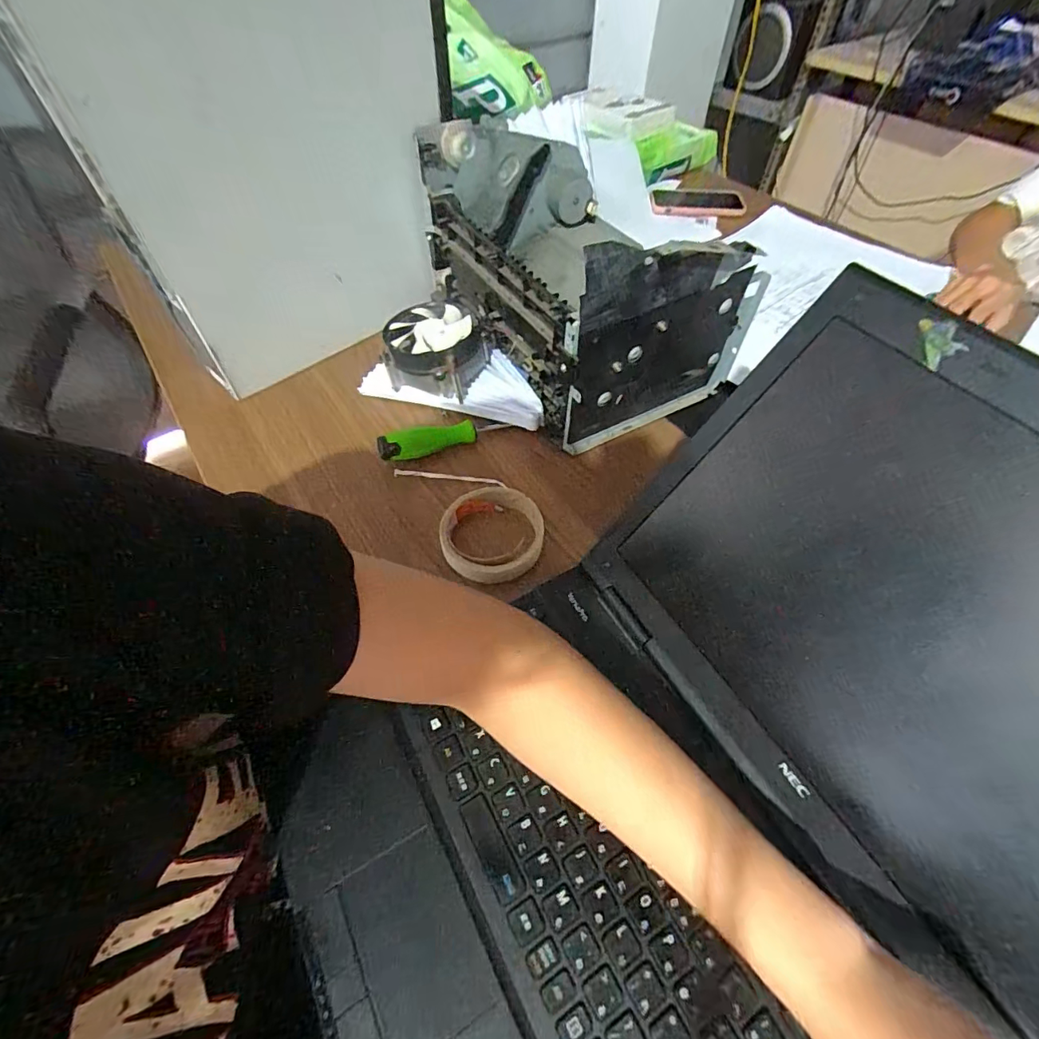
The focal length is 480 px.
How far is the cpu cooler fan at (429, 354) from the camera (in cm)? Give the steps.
Edge pixels: (383, 351), (490, 351)
Physical size ≈ 11.2 cm
Size in the image = 490 - 383 = 107 px
Distance = focal length × physical size / size in the image = 480 × 11.2 / 107 = 50.2 cm
